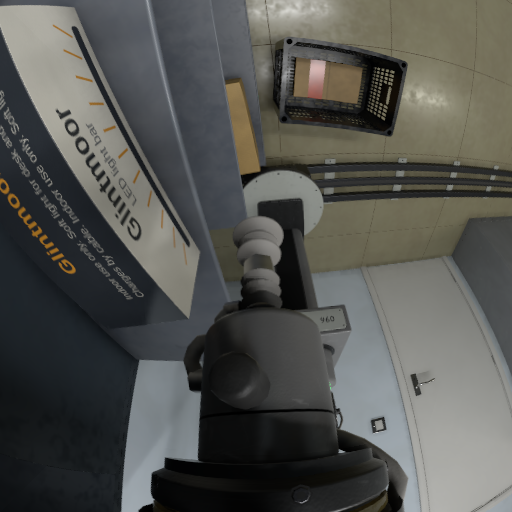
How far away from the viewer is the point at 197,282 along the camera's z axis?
32.7 cm

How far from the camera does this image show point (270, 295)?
0.299ft

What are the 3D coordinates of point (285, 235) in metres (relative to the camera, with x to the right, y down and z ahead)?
(0.148, -0.103, 1.261)

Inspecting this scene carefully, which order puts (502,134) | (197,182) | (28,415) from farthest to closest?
(502,134) → (197,182) → (28,415)

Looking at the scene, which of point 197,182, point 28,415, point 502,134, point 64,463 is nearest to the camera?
point 28,415

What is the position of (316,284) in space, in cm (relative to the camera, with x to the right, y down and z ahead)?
(45.7, 21.5, 187.4)

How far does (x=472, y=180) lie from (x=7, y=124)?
83.63 inches

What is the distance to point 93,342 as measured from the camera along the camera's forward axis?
0.396m

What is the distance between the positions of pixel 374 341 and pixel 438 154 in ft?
4.191

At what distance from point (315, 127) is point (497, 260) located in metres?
1.620

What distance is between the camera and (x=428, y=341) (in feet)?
4.561

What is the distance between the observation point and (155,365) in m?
0.750

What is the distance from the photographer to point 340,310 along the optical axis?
1.964 ft

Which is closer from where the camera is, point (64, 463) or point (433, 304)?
point (64, 463)

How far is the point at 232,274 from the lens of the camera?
1.933 metres

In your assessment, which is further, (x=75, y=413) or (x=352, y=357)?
(x=352, y=357)

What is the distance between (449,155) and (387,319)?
1193mm

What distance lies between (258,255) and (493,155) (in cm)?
212.3

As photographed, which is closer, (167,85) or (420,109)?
(167,85)

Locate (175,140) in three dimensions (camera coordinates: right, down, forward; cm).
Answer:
(-6.9, -9.9, 19.4)

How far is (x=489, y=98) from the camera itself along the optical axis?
34.48 inches

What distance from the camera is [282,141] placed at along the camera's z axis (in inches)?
47.88

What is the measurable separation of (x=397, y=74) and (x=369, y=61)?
0.259m
